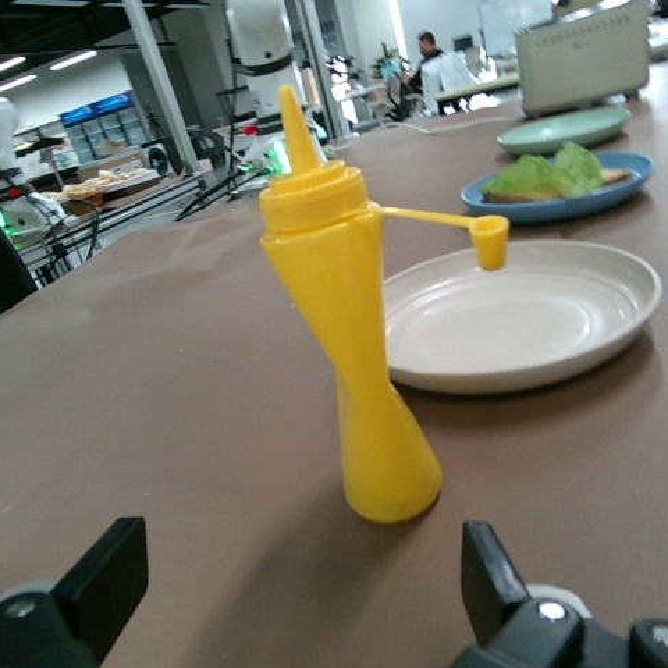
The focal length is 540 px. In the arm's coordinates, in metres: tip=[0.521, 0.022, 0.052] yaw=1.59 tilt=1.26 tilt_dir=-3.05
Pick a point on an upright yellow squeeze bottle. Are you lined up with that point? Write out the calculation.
Upright yellow squeeze bottle: pixel (355, 350)
Where the gripper would land if lowered straight down: (351, 647)
Offset right in the picture ≈ 0.023 m
Offset up in the picture ≈ 0.055 m
Picture right, in the arm's axes = (cos(yaw), sin(yaw)) = (cos(1.59), sin(1.59)) = (-0.019, 1.000)
Picture up, in the arm's axes = (-sin(yaw), cos(yaw)) = (-1.000, -0.019)
Move = offset right × picture right + offset up × picture up = 0.023 × (-0.019, 1.000) + 0.055 × (-1.000, -0.019) = (-0.055, 0.022) m
New position = tip + move = (0.521, 0.022) + (-0.055, 0.022) = (0.466, 0.044) m
Distance to move = √((-0.055)² + 0.022²) = 0.059 m
Lined up (within 0.02 m)? 0.059 ≥ 0.02, so no
